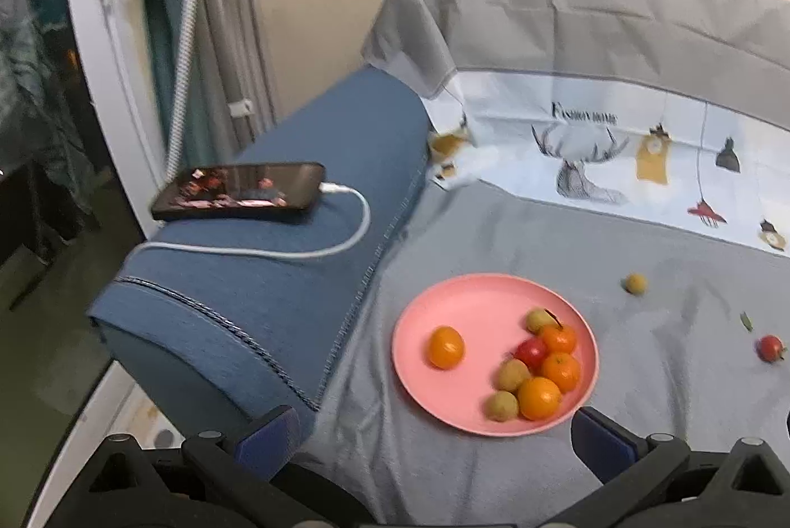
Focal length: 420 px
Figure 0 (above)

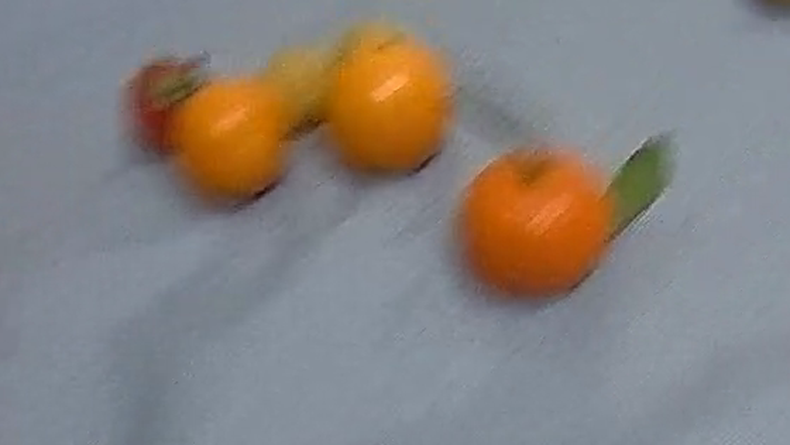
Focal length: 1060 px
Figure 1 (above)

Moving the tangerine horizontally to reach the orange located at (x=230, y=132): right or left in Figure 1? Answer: left
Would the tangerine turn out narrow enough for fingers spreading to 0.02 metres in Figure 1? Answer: No.
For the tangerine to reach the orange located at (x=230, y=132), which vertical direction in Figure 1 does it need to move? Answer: up
